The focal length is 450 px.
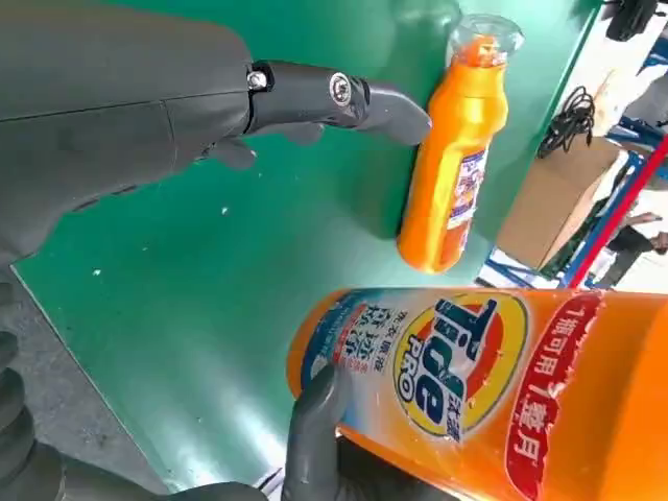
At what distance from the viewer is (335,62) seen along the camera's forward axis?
0.323m

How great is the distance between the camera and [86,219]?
247 millimetres

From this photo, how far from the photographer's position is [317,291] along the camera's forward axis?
493 mm

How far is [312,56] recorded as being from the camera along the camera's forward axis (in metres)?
0.305

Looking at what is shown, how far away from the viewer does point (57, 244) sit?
0.241m
